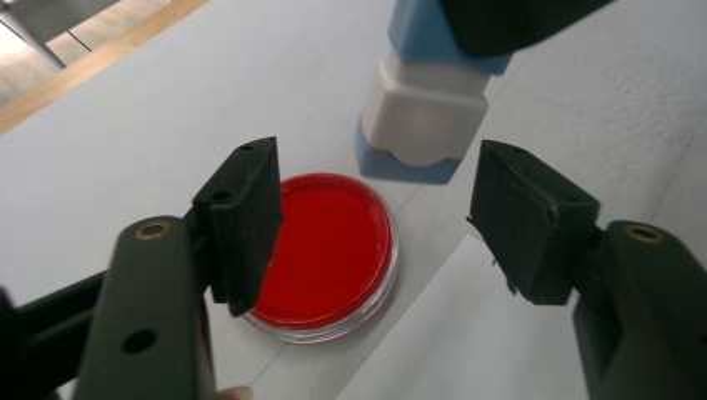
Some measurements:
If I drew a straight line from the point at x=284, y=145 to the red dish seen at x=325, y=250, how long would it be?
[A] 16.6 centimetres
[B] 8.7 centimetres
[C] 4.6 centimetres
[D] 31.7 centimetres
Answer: B
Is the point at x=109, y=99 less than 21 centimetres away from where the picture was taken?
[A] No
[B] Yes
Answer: A
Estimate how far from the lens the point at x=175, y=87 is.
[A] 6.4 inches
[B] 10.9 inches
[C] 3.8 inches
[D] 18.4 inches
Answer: B
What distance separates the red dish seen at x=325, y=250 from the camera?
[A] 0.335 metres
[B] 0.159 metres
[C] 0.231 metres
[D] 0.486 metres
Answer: B
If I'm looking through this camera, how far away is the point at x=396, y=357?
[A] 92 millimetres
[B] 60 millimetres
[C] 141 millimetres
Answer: C
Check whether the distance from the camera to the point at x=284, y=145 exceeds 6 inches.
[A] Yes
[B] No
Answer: A
